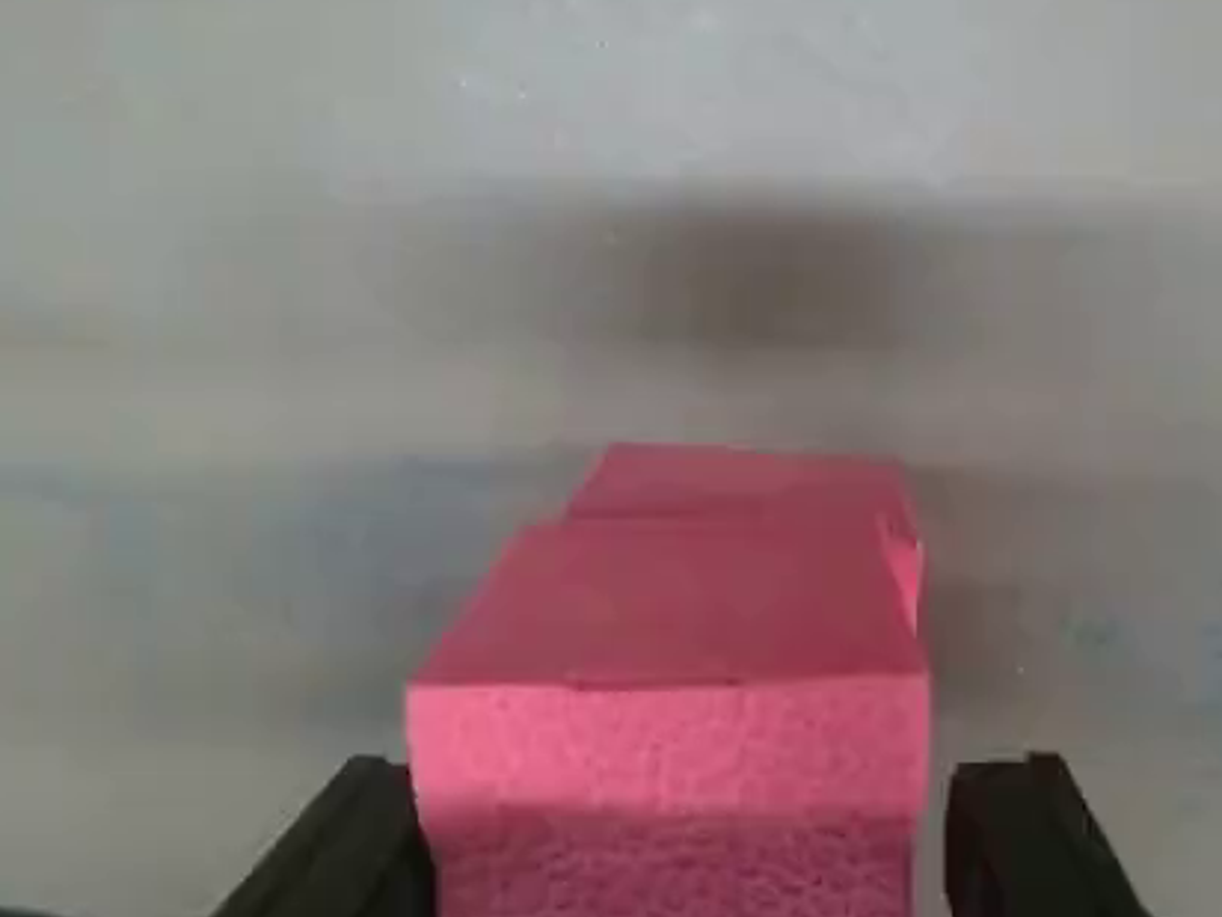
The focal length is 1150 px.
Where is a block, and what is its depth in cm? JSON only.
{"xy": [665, 725], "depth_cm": 11.7}
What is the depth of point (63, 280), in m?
0.237
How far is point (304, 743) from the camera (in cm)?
25.8
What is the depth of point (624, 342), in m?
0.240
